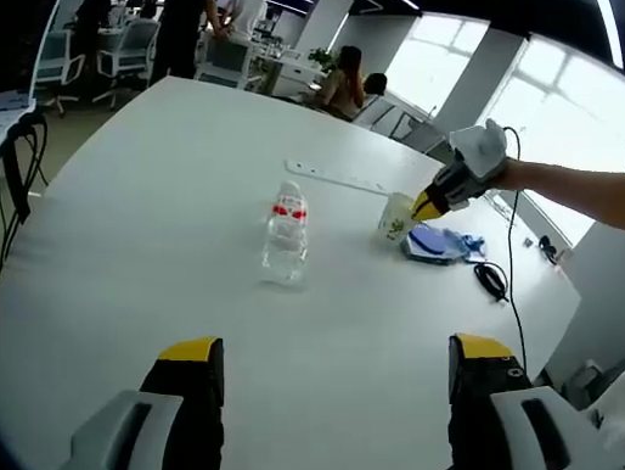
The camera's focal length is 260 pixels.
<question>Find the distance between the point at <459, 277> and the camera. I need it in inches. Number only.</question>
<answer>19.4</answer>
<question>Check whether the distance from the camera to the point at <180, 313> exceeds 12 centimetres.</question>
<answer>yes</answer>
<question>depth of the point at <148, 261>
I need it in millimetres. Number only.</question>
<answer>253</answer>
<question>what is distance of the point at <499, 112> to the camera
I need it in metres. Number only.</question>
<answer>2.101</answer>
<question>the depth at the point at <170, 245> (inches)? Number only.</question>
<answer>11.1</answer>
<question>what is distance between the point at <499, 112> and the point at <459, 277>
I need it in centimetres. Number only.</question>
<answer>283.1</answer>
